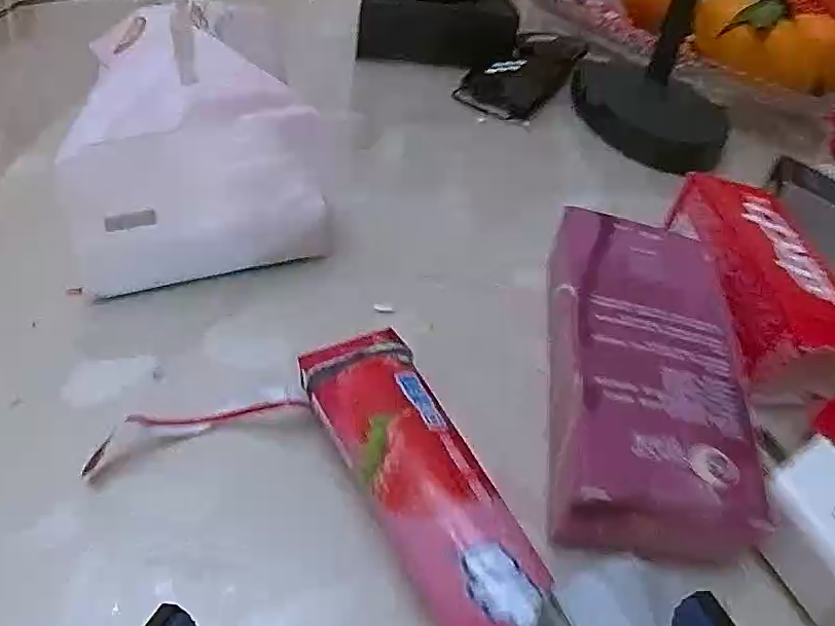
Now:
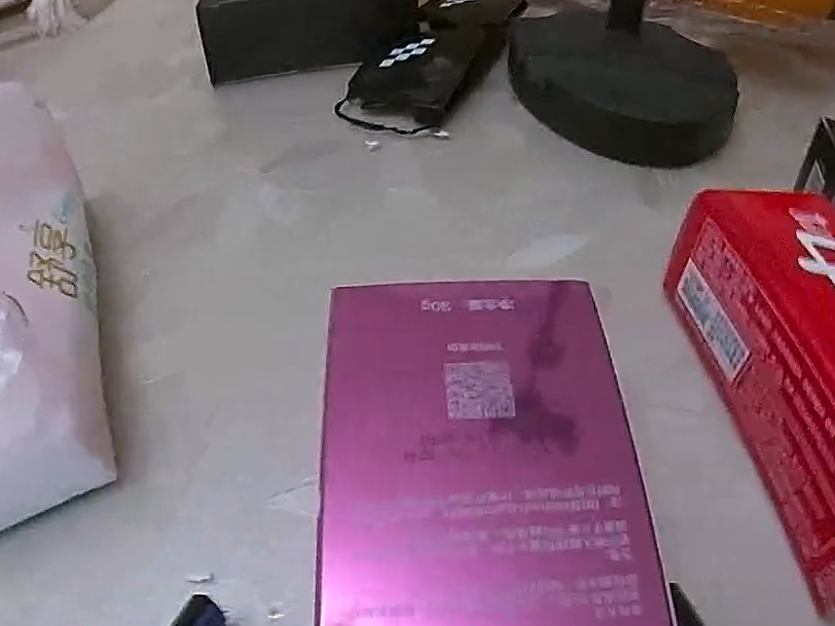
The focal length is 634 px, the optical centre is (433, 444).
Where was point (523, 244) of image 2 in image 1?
[576, 194]
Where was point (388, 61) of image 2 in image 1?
[492, 70]
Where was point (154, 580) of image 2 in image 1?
[348, 309]
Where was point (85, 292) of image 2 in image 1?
hidden
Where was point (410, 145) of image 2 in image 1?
[504, 127]
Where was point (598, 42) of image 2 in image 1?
[637, 86]
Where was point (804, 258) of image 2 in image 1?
[746, 213]
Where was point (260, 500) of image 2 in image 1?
[419, 281]
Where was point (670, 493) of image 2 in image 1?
hidden
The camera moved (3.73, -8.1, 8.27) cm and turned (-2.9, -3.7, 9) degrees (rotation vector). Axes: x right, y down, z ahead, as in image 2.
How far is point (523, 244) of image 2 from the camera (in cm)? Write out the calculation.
Same point in image 1: (576, 194)
Lens distortion: too large to triangulate
Depth by eye: about 18.0 cm
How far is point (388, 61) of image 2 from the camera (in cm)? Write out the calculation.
Same point in image 1: (492, 70)
Lens distortion: too large to triangulate
Depth by eye: about 22.9 cm
